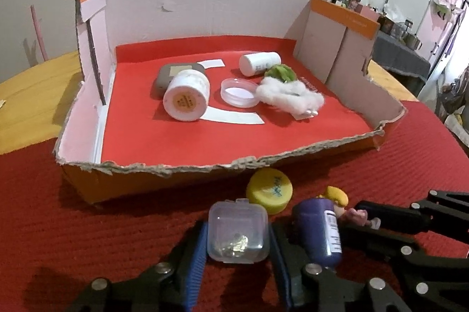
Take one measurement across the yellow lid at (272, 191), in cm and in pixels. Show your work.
Physical size ~ 2.9 cm
Opposite edges: (251, 177), (288, 202)
Size in the image = sqrt((288 - 251)**2 + (202 - 177)**2) = 45 px
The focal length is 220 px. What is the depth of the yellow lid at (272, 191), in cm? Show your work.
Distance = focal length * physical size / size in the image = 220 * 2.9 / 45 = 14.2 cm
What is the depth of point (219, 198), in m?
0.140
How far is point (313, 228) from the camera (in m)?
0.111
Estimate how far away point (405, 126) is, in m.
0.254
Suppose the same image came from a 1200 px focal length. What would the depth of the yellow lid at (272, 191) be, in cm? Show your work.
Distance = focal length * physical size / size in the image = 1200 * 2.9 / 45 = 77.3 cm
